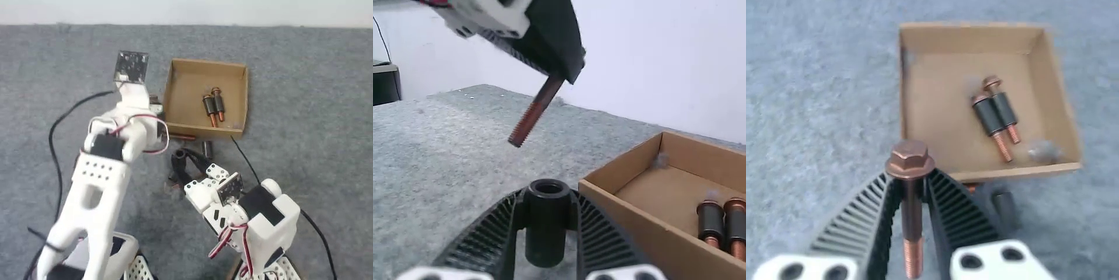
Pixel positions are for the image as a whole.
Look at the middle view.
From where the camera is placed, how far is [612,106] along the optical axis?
1.694ft

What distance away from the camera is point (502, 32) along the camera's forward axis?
120 mm

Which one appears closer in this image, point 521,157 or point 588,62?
point 521,157

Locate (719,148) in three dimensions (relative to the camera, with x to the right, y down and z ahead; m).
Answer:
(0.161, 0.008, 0.275)

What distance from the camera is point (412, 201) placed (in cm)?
25.2

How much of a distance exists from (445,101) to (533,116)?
50.8cm

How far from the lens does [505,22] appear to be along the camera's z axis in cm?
10.7

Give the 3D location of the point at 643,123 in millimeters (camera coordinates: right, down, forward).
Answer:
(140, -31, 473)

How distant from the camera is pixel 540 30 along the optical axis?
12.1 centimetres

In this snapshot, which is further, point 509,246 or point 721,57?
point 721,57

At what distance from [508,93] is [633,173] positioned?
1.536ft

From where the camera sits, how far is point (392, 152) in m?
0.350

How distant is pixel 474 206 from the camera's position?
0.805 ft

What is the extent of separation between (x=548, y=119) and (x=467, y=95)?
0.909 ft

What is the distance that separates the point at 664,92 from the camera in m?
0.447

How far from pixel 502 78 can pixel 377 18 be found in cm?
75.0

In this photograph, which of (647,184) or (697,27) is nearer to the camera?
(647,184)

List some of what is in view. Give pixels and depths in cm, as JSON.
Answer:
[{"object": "black sleeve", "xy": [545, 228], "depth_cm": 11.4}]
